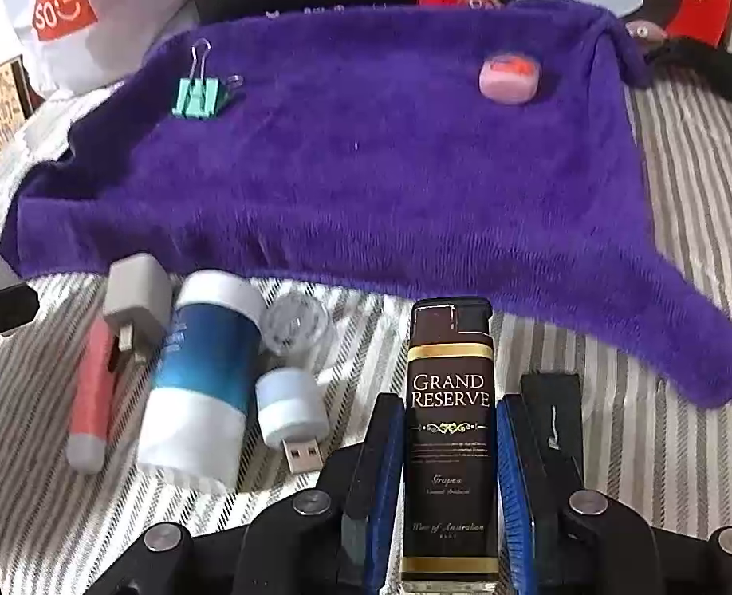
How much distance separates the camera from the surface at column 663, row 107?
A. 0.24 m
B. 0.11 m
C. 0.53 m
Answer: A
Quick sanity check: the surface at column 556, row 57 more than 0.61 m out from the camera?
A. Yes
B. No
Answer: B
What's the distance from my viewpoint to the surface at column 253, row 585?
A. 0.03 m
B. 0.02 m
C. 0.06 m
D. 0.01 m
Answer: C
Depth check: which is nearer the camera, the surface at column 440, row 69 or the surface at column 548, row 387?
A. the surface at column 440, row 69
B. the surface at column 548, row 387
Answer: B
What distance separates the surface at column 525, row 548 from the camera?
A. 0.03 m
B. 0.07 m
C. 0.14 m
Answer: B
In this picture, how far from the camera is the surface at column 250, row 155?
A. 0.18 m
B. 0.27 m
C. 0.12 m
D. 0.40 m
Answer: B
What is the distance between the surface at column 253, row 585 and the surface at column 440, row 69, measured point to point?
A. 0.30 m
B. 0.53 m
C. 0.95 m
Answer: A
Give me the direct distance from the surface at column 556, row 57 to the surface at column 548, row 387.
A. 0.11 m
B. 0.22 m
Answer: B
